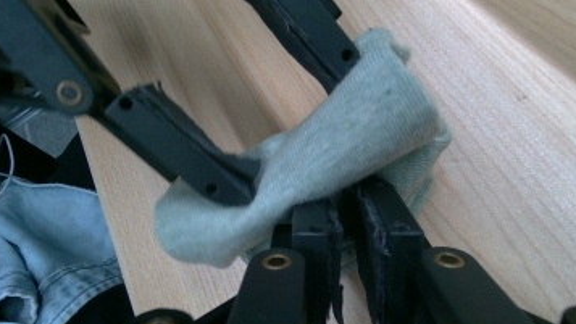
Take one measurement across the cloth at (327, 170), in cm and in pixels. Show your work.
Physical size: about 6.6 cm
Endpoints: (209, 263), (425, 94)
Size in pixels = sqrt((425 - 209)^2 + (263 - 94)^2) = 274 px
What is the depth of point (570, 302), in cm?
9.5
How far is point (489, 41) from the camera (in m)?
0.125
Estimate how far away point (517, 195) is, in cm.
10.7
